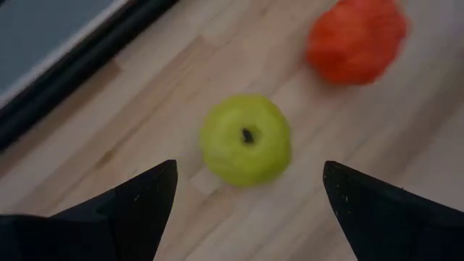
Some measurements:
Check whether the apple @ <245, 139> sits less than 10 centimetres away from the jaw tips. -> yep
